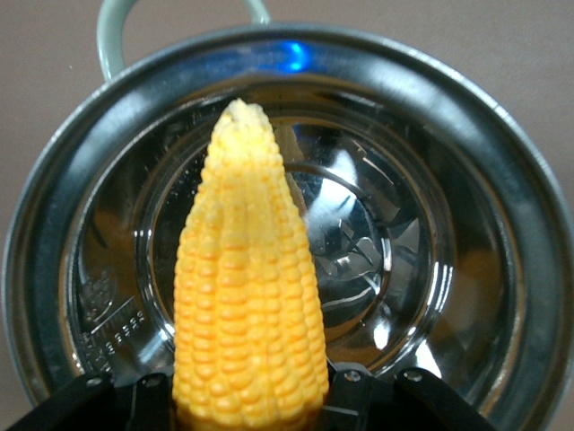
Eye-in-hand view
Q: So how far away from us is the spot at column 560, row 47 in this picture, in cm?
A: ~23.5 cm
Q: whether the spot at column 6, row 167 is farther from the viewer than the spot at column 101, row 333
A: yes
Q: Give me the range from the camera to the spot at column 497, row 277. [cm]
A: ~16.4 cm
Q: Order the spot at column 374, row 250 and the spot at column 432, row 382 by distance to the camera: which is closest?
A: the spot at column 432, row 382
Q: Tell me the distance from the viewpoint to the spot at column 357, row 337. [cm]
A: ~23.4 cm
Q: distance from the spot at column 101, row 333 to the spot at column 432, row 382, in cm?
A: ~16.0 cm
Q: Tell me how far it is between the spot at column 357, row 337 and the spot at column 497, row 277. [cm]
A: ~10.2 cm
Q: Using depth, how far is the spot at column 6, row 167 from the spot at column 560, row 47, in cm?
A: ~41.0 cm
